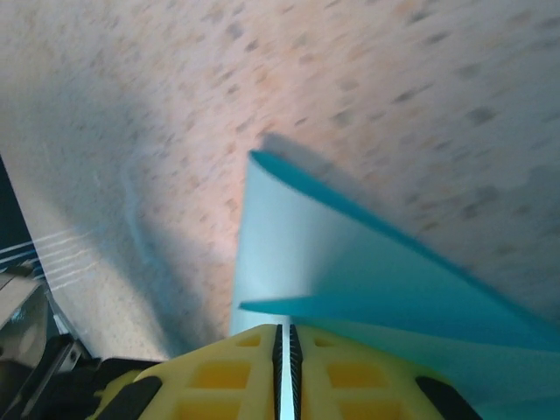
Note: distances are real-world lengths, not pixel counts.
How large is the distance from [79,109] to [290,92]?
6.72 inches

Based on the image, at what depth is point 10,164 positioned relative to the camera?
1.625 ft

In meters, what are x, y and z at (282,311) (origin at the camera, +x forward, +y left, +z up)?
(0.104, 0.000, -0.030)

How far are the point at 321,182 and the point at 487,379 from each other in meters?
0.053

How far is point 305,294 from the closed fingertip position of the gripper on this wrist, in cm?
1.4

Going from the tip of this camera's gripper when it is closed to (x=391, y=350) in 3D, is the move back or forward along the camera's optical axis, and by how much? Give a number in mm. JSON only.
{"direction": "back", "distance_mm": 19}

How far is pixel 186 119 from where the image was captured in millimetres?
119

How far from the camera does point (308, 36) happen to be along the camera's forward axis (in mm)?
74

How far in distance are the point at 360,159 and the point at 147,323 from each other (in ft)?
0.690

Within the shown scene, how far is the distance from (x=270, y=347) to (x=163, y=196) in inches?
3.92

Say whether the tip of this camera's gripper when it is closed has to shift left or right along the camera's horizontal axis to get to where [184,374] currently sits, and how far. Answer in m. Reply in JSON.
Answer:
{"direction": "left", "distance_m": 0.020}

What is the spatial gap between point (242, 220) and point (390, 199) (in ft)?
0.176

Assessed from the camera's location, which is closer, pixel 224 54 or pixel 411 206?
pixel 411 206

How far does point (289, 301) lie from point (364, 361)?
3.5 centimetres

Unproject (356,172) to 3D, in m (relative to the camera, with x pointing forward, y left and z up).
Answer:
(0.076, -0.017, 0.009)

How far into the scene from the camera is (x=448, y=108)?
0.193 ft

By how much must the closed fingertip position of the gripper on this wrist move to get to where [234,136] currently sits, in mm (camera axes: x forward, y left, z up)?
(10, 16, 58)

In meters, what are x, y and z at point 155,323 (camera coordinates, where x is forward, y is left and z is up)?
(0.219, 0.081, -0.071)

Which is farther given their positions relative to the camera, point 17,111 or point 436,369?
point 17,111

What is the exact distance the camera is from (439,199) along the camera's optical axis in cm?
6.5

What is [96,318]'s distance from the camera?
368 mm

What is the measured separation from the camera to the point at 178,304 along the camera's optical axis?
0.589 ft

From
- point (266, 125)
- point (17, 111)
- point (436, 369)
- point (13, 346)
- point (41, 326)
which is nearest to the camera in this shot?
point (436, 369)

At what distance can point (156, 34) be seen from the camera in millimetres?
117

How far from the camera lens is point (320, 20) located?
0.233 ft

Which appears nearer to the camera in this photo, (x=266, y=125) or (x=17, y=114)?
(x=266, y=125)

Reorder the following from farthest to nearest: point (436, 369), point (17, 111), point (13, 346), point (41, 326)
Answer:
1. point (17, 111)
2. point (41, 326)
3. point (13, 346)
4. point (436, 369)
